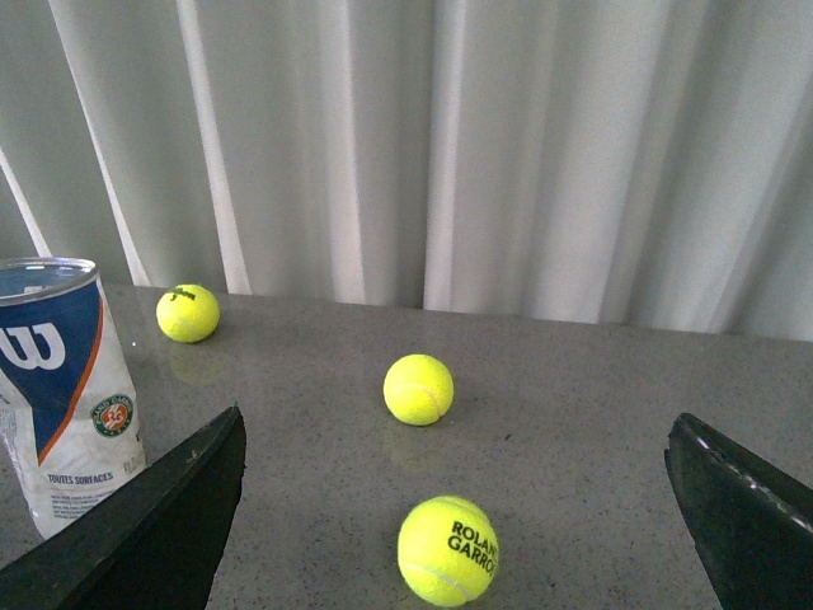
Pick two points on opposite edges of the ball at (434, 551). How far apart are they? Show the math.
True size ~ 6.5 cm
Edges: (398, 551), (499, 551)
Size in pixels = 499 - 398 = 101 px
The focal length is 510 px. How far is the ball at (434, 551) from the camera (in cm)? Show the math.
Depth = focal length * true size / size in pixels = 510 * 6.5 / 101 = 32.8 cm
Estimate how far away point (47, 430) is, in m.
0.30
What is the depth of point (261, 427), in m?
0.49
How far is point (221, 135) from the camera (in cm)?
58.8
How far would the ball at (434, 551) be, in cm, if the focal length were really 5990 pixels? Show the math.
Depth = focal length * true size / size in pixels = 5990 * 6.5 / 101 = 385.5 cm
